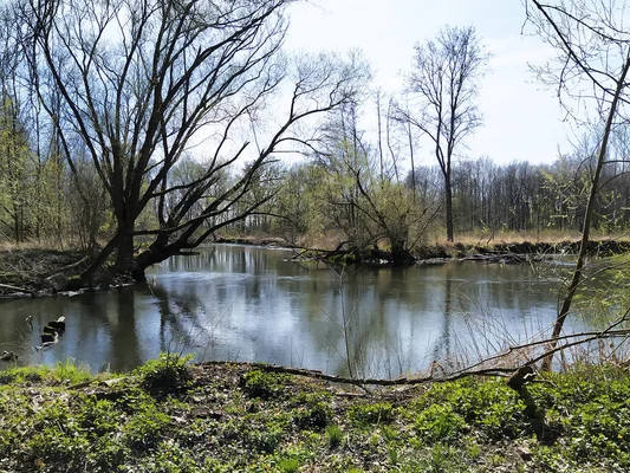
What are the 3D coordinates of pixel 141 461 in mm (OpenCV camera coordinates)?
(-1220, 1582, 3485)

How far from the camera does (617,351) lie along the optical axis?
5655mm

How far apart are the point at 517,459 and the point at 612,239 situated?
439cm

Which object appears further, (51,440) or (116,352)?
(116,352)

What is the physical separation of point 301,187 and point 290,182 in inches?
174

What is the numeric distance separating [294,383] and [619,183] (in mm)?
5683

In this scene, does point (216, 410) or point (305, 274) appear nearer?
point (216, 410)

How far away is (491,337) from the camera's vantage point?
9.44 metres

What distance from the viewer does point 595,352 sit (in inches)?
232

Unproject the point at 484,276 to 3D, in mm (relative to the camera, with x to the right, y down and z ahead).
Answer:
(7878, 1846, 22780)

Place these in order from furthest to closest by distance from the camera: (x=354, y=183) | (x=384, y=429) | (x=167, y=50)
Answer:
(x=354, y=183), (x=167, y=50), (x=384, y=429)

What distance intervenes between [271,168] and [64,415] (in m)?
21.4

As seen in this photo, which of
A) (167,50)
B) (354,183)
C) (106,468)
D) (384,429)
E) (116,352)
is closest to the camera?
(106,468)

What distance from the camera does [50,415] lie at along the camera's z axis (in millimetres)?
3942

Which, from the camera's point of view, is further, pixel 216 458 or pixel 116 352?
pixel 116 352

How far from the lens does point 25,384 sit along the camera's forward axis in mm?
5801

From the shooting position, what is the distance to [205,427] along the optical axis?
4.25 meters

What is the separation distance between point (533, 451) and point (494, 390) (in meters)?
1.03

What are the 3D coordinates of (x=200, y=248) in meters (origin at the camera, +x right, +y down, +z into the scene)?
(-10.86, 1.18, 46.92)

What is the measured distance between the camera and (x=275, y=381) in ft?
18.1

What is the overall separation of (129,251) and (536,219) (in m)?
40.5

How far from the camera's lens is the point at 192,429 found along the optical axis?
420 cm

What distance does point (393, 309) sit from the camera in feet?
48.1
